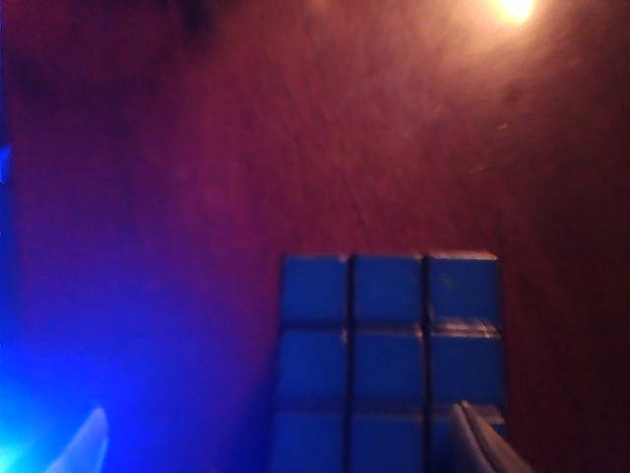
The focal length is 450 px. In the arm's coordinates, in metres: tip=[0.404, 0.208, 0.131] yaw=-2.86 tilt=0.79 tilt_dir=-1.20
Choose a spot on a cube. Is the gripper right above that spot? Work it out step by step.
Cube: pixel (389, 356)
Spot straight below the gripper: (290, 399)
Offset right in the picture ≈ 0.025 m
Offset up in the picture ≈ 0.010 m
Picture right, in the arm's axes = (cos(yaw), sin(yaw)) = (cos(-2.86), sin(-2.86)) = (-0.961, -0.278)
Picture up, in the arm's axes = (-sin(yaw), cos(yaw)) = (0.278, -0.961)
Move = offset right × picture right + offset up × picture up = 0.025 × (-0.961, -0.278) + 0.010 × (0.278, -0.961) = (-0.021, -0.017) m
Goal = tip + move = (0.404, 0.208) + (-0.021, -0.017) = (0.383, 0.191) m
Length of the move = √((-0.021)² + (-0.017)²) = 0.027 m
Lined up (within 0.02 m)? 0.027 ≥ 0.02, so no
